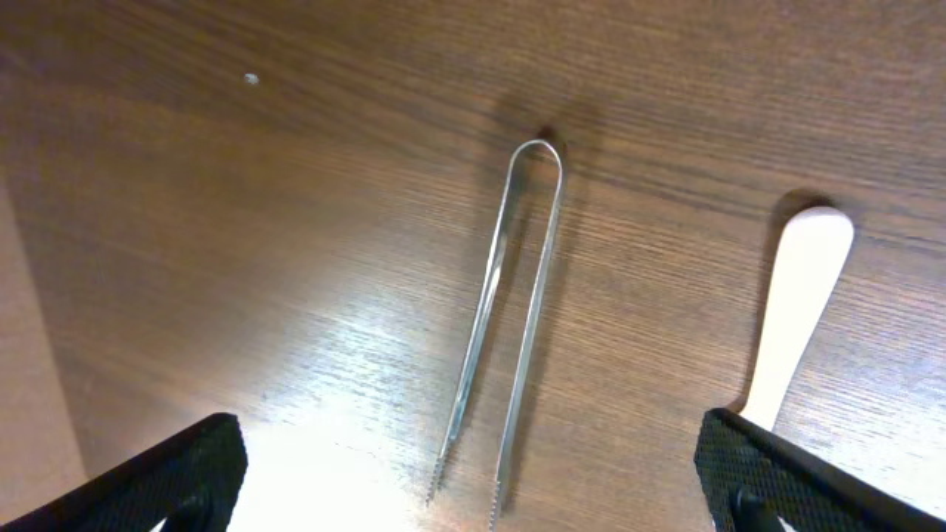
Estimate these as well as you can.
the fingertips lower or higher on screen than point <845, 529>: Higher.
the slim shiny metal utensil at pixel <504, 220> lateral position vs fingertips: 0.014 metres to the right.
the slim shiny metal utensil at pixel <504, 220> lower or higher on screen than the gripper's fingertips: Higher.
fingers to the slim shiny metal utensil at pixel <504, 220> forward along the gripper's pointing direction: 0.134 metres.
